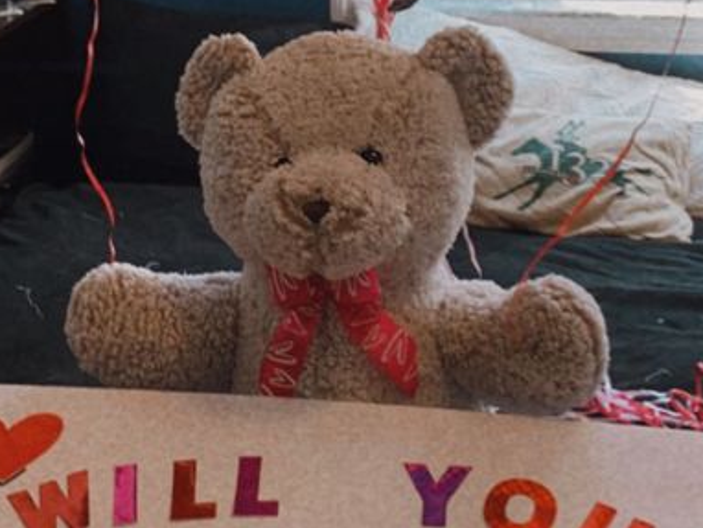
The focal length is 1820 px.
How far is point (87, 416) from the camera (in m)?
1.107
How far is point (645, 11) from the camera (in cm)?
422.1
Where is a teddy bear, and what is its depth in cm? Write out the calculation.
Pixel: (341, 240)
Endpoints: (98, 265), (597, 306)
Size in the image = √((597 − 98)² + (306 − 265)²) = 501 px
Real size ≈ 34.7 cm
Distance from the camera = focal length × real size ÷ size in the image = 1820 × 34.7 ÷ 501 = 126.1 cm
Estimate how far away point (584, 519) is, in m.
1.048
